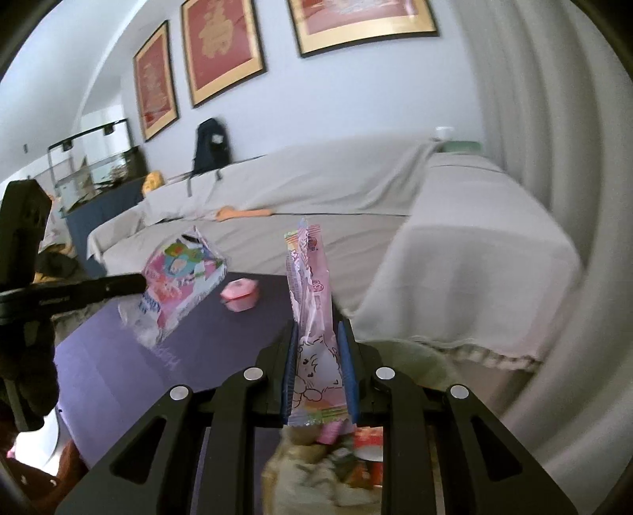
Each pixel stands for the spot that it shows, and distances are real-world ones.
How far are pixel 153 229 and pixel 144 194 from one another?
81.3cm

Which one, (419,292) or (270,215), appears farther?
(270,215)

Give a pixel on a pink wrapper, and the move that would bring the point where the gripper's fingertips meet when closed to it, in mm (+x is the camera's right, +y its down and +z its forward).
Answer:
(311, 301), offset (-4, -19, -7)

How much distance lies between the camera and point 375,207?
91.3 centimetres

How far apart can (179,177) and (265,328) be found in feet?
5.307

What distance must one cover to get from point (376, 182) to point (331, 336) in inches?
34.40

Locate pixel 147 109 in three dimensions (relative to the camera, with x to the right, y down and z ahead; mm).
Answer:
(-1595, -1469, 1532)

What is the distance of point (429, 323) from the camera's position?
0.339m

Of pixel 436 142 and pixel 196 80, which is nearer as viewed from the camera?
pixel 436 142

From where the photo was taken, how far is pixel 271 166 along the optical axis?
3.541ft

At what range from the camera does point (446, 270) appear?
0.301m

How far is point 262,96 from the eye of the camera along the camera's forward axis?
1.133 meters

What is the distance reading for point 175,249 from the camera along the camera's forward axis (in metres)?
0.198

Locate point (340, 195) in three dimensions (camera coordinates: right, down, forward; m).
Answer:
(0.095, -0.287, 0.967)

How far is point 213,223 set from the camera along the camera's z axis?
48.31 inches

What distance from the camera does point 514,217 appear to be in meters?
0.255
